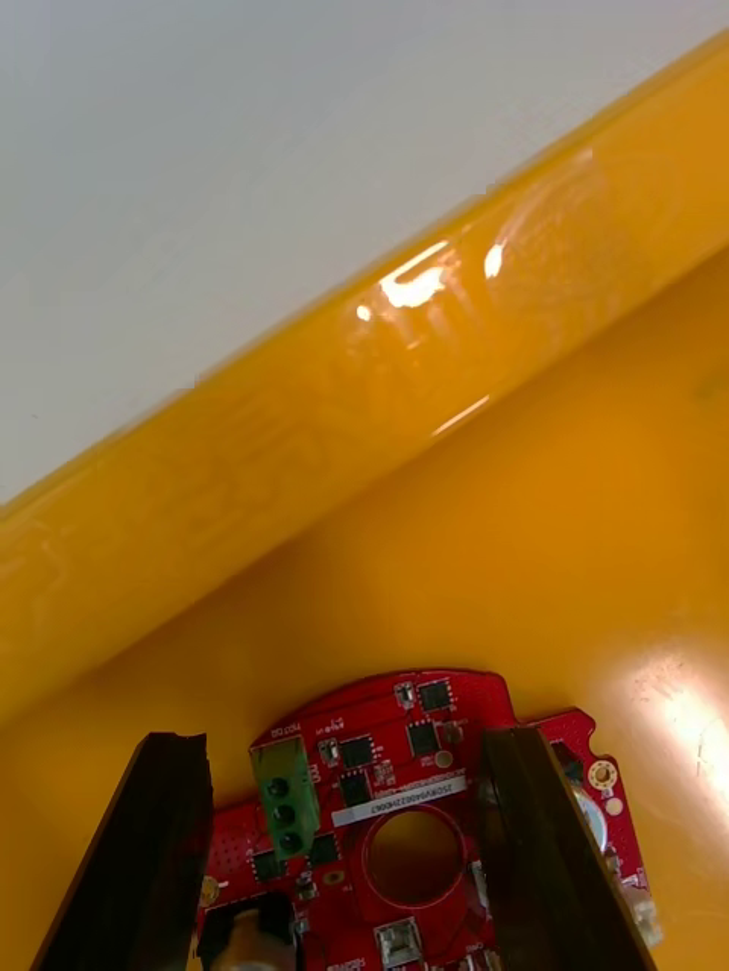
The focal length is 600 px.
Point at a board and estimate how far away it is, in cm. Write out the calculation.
Location: (410, 791)
Endpoints: (418, 671), (424, 961)
Size in the image = sqrt((424 - 418)**2 + (961 - 671)**2) = 290 px
Real size ~ 5.8 cm
Distance = focal length * real size / size in the image = 600 * 5.8 / 290 = 12.0 cm
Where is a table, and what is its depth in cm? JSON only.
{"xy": [228, 152], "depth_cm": 11.1}
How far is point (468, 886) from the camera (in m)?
0.12
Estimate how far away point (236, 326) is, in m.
0.11
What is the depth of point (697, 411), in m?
0.12
